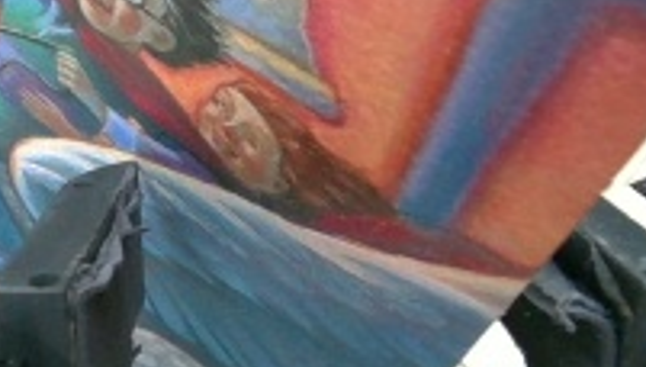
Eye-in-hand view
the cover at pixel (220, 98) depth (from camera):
7.9 cm
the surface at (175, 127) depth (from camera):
8.2 cm
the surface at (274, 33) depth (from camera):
8.3 cm
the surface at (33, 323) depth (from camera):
6.4 cm
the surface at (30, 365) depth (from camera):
6.5 cm
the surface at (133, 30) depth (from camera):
7.8 cm
